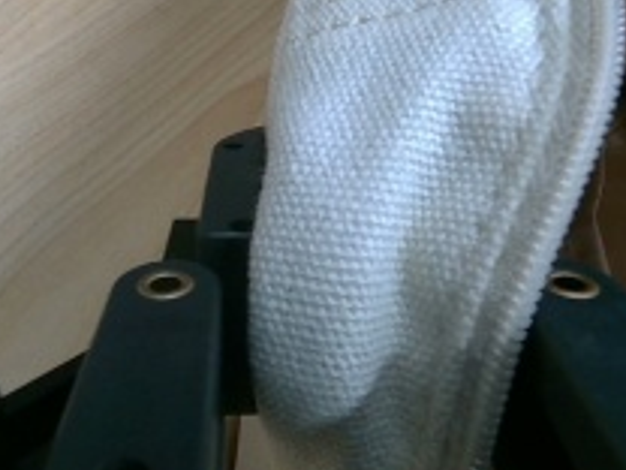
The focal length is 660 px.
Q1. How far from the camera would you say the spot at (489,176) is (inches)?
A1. Looks like 3.1 inches.

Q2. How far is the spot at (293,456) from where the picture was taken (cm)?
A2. Around 8.8 centimeters.

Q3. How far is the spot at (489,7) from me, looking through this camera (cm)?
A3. That's 8.4 centimeters.

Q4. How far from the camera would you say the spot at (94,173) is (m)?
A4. Looks like 0.157 meters.

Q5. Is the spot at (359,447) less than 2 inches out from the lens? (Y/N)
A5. N

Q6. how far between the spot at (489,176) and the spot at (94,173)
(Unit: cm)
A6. Estimated: 10.8 centimeters.

